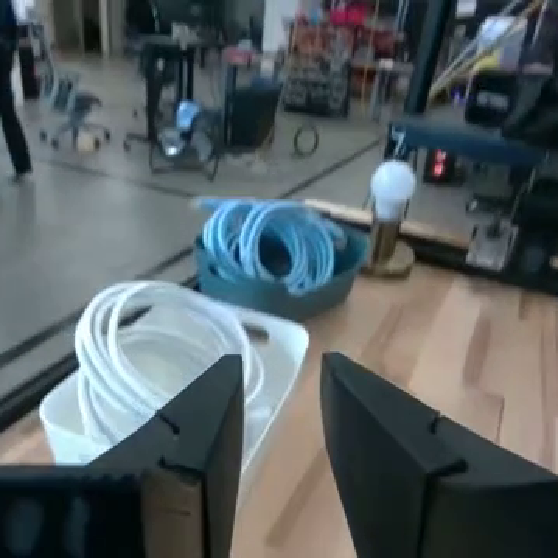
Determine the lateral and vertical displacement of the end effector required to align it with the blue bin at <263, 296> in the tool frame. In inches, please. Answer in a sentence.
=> The alignment correction needed for the blue bin at <263, 296> in gripper coordinates is 0.7 in right and 5.3 in down.
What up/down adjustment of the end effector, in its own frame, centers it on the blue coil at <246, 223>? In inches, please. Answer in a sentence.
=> The up/down move of the end effector in its own frame that lines it up with the blue coil at <246, 223> is 2.7 in down.
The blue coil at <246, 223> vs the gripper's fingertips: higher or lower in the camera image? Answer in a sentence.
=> In the camera image, the blue coil at <246, 223> appears higher than the gripper's fingertips.
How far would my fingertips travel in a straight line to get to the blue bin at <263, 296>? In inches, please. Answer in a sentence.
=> The blue bin at <263, 296> is located 16.4 in from the end effector's fingertips.
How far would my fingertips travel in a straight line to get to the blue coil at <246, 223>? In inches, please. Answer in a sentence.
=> The blue coil at <246, 223> is located 17.5 in from the end effector's fingertips.
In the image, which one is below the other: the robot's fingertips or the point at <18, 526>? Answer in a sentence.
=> In the image, the point at <18, 526> is below the robot's fingertips.
